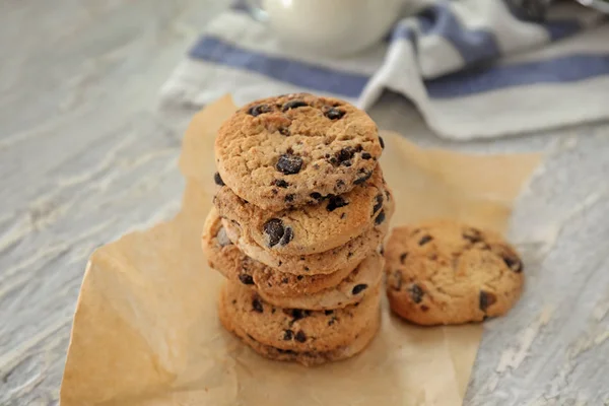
foreground pick, the point at <344, 18> vs the stack of cookies at <298, 227>: the stack of cookies at <298, 227>
foreground pick, the point at <303, 137> vs the point at <63, 264>: the point at <303, 137>
line length the stack of cookies at <298, 227> to the point at <63, 264>: 142 mm
the top cookie at <296, 150> depth: 407 mm
the point at <155, 259> range from camera: 460 mm
